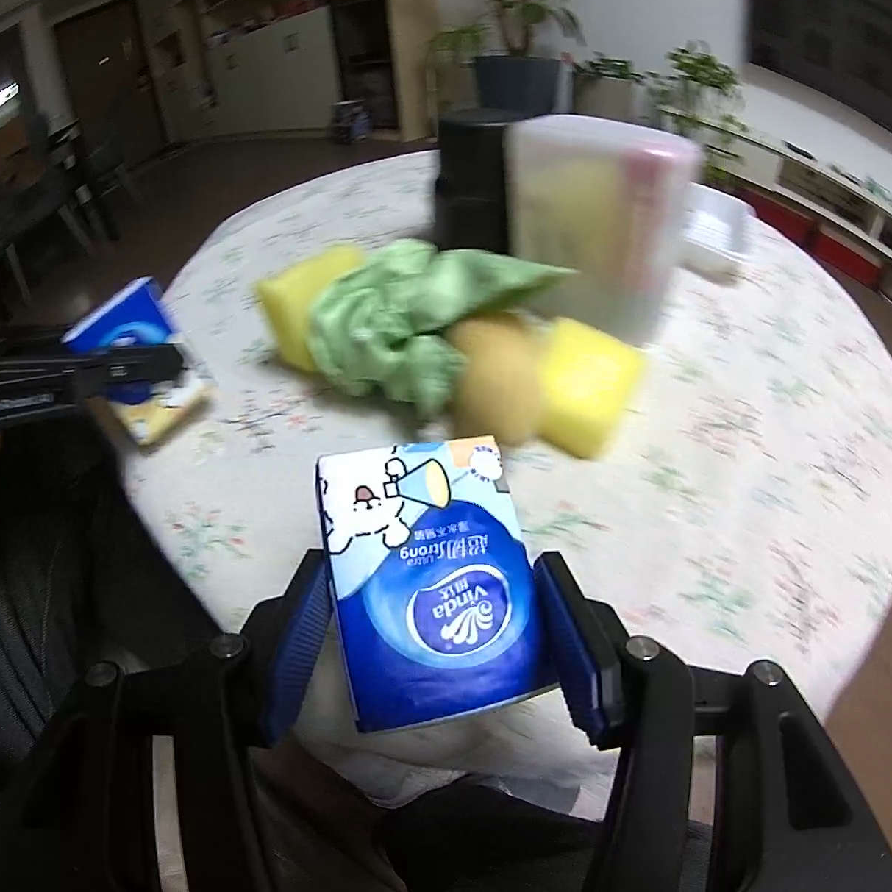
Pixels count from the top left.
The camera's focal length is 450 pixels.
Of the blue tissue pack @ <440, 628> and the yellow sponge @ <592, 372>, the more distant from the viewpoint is the yellow sponge.
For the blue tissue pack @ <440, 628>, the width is 2.0 in.
